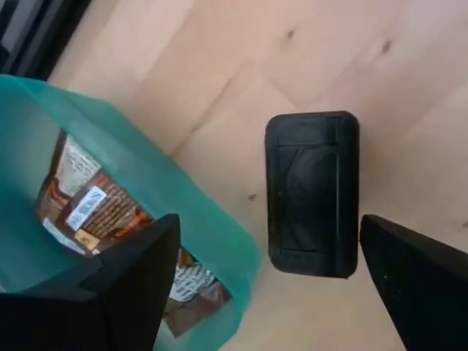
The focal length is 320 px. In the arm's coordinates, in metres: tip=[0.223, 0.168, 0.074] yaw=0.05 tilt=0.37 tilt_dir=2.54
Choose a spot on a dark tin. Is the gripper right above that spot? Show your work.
Dark tin: pixel (310, 193)
Spot straight below the gripper: (270, 232)
Offset right in the image ≈ 0.013 m
Offset up in the image ≈ 0.015 m
Image right, in the arm's axes = (cos(yaw), sin(yaw)) = (cos(0.05), sin(0.05)) = (0.999, 0.050)
Image up, in the arm's axes = (-sin(yaw), cos(yaw)) = (-0.050, 0.999)
Move = offset right · image right + offset up · image up = 0.013 · (0.999, 0.050) + 0.015 · (-0.050, 0.999) = (0.012, 0.016) m
Goal = tip + move = (0.223, 0.168) + (0.012, 0.016) = (0.235, 0.184) m
Distance to move = √(0.012² + 0.016²) = 0.02000 m
Lined up (within 0.02 m)? 0.02000 ≥ 0.02, so no
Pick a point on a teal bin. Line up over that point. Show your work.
Teal bin: pixel (14, 127)
Spot straight below the gripper: (270, 232)
Offset right in the image ≈ -0.163 m
Offset up in the image ≈ 0.041 m
Image right, in the arm's axes = (cos(yaw), sin(yaw)) = (cos(0.05), sin(0.05)) = (0.999, 0.050)
Image up, in the arm's axes = (-sin(yaw), cos(yaw)) = (-0.050, 0.999)
Move = offset right · image right + offset up · image up = -0.163 · (0.999, 0.050) + 0.041 · (-0.050, 0.999) = (-0.165, 0.033) m
Goal = tip + move = (0.223, 0.168) + (-0.165, 0.033) = (0.058, 0.201) m
Distance to move = √((-0.165)² + 0.033²) = 0.168 m
Lined up before the move (within 0.02 m)? 0.168 ≥ 0.02, so no
